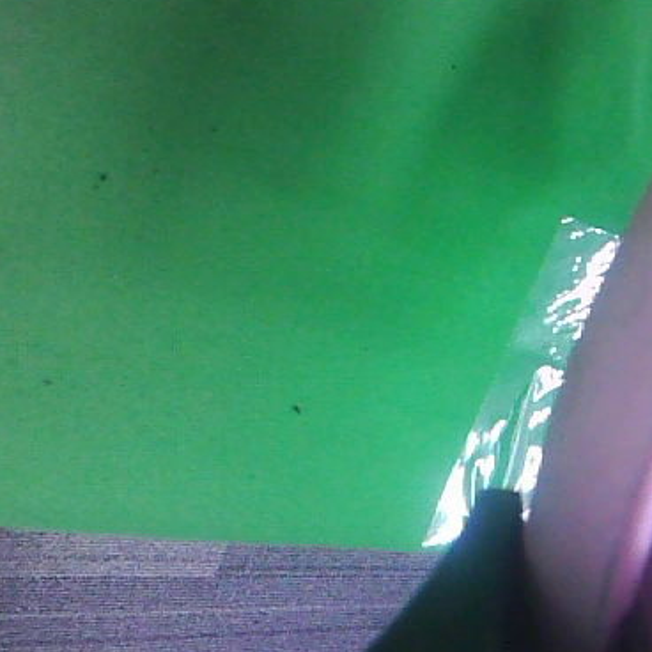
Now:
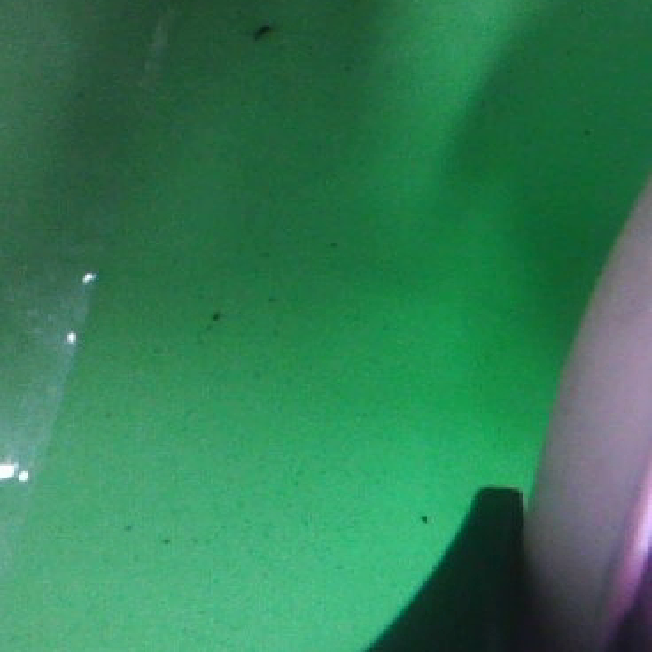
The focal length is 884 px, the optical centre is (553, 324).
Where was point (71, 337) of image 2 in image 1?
out of view
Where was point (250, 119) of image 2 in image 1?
[130, 1]
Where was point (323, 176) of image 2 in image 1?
[196, 61]
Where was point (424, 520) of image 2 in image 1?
[296, 404]
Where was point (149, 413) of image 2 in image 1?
[33, 256]
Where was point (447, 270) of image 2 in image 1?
[314, 165]
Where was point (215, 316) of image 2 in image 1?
[95, 174]
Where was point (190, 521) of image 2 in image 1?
[69, 366]
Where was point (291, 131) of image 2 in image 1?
[167, 18]
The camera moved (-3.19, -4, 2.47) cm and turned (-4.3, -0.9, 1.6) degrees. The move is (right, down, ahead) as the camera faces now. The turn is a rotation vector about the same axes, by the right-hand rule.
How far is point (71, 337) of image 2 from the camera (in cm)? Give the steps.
In image 1: out of view, so can't triangulate
Depth by eye ≈ 14.3 cm
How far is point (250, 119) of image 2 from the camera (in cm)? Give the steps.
In image 1: (130, 1)
Lens distortion: small
With the camera's turn undone = (130, 1) rotated by (4.3, 0.9, -1.6) degrees = (124, -61)
Parallax in y = -61 - 119 = -180 px
Pixels from centre = -61 - 324 = -385 px
Depth = (focal length · move down - pixels from centre · move ahead) / parallax = (884 · (-4) - (-385) · 2.47) / (-180) = (-3536 - (-950.95)) / (-180) = -2585.05 / (-180) = 14.4 cm
